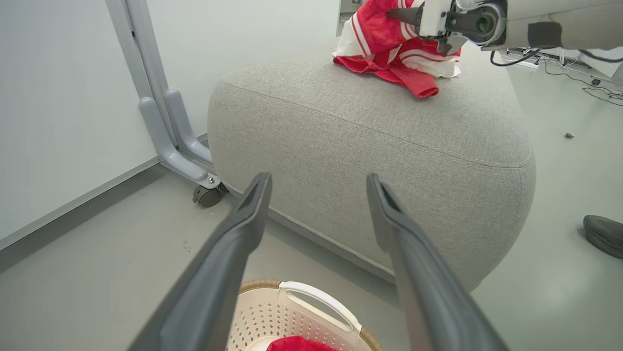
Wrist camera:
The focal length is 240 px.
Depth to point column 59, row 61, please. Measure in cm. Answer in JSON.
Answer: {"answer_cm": 40.0}
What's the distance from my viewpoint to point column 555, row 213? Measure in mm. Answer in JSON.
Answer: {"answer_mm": 682}
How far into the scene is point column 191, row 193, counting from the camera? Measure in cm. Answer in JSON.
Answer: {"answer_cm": 64.1}
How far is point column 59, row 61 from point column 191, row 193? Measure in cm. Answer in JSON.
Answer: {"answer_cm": 37.9}
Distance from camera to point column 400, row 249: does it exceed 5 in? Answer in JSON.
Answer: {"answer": false}
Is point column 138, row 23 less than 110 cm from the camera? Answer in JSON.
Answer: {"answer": true}
